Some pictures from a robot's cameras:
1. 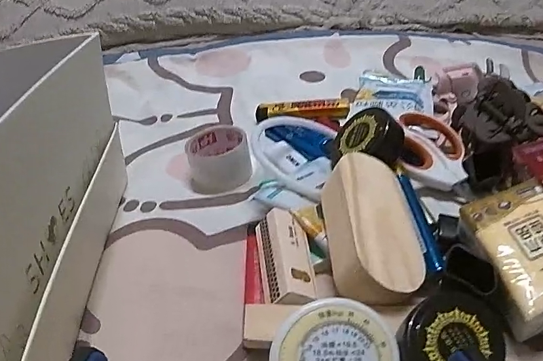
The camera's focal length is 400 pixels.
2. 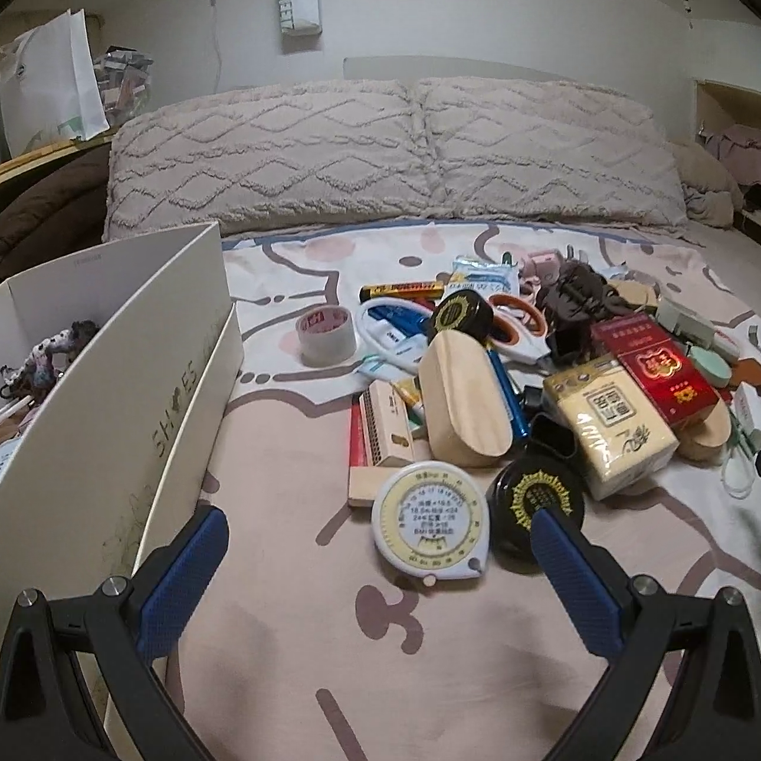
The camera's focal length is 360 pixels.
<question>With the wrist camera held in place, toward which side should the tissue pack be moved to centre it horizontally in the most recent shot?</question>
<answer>left</answer>
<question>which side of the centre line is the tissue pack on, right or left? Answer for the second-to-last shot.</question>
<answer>right</answer>
